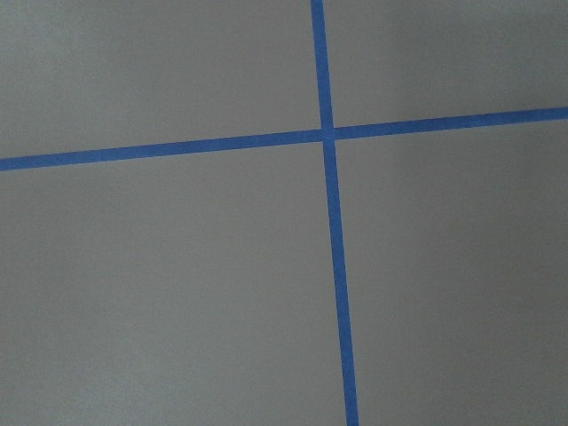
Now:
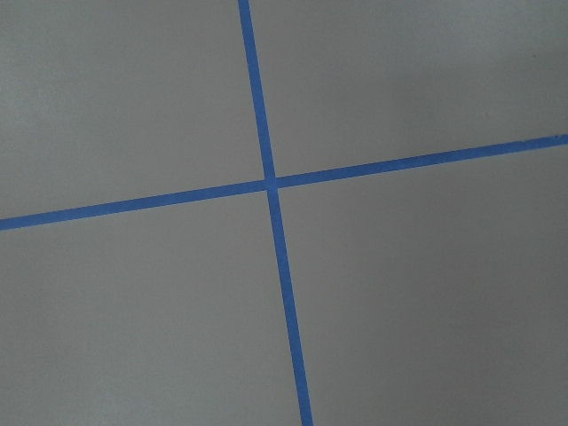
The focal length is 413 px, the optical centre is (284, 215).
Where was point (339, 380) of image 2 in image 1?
[388, 354]
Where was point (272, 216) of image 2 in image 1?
[327, 171]
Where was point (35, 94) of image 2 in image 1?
[68, 17]
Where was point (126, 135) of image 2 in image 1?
[168, 69]
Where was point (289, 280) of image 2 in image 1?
[341, 243]
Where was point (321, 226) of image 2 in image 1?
[381, 186]
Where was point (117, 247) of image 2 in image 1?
[153, 194]
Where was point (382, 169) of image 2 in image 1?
[453, 126]
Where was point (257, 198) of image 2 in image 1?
[311, 149]
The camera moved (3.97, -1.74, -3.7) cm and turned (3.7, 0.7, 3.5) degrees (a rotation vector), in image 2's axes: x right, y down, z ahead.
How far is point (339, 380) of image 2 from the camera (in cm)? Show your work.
Match in image 1: (388, 354)
Lens distortion: small
With the camera's turn undone = (388, 354) rotated by (-3.7, -0.7, -3.5) degrees = (394, 377)
Parallax in x = 394 − 339 = 55 px
Pixels from centre = 394 − 284 = 110 px
Depth = (focal length × move right − pixels from centre × move ahead) ÷ parallax = (413 × 3.97 − 110 × (-3.7)) ÷ 55 = (1639.61 − (-407)) ÷ 55 = 2046.61 ÷ 55 = 37.2 cm
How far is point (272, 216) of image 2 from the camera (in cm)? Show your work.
Match in image 1: (327, 171)
Lens distortion: small
With the camera's turn undone = (327, 171) rotated by (-3.7, -0.7, -3.5) degrees = (320, 195)
Parallax in x = 320 − 272 = 48 px
Pixels from centre = 320 − 284 = 36 px
Depth = (focal length × move right − pixels from centre × move ahead) ÷ parallax = (413 × 3.97 − 36 × (-3.7)) ÷ 48 = (1639.61 − (-133.2)) ÷ 48 = 1772.81 ÷ 48 = 36.9 cm
